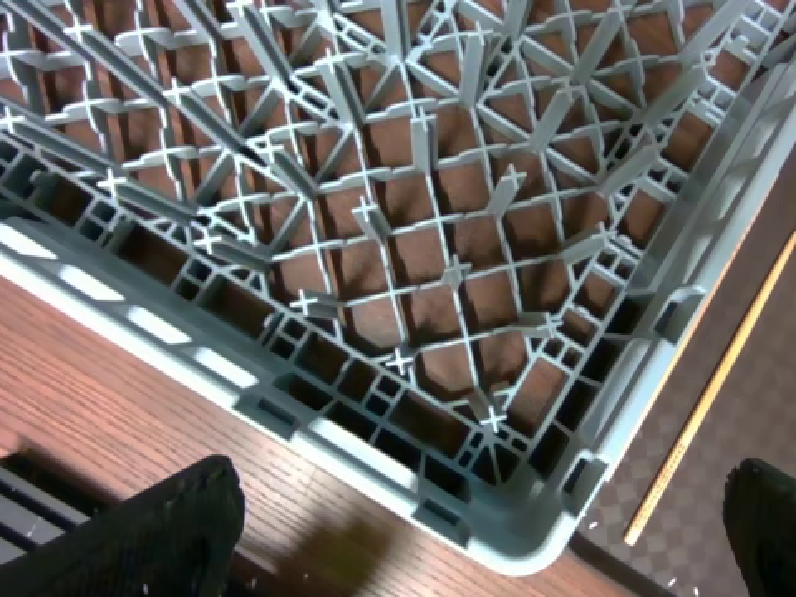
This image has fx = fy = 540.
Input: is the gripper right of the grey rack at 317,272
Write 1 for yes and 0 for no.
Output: 1
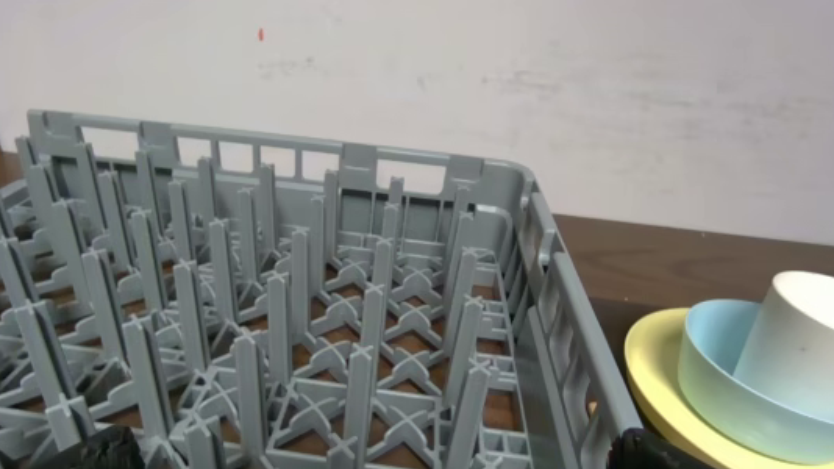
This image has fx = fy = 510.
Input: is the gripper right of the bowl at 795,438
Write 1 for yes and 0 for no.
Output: 0
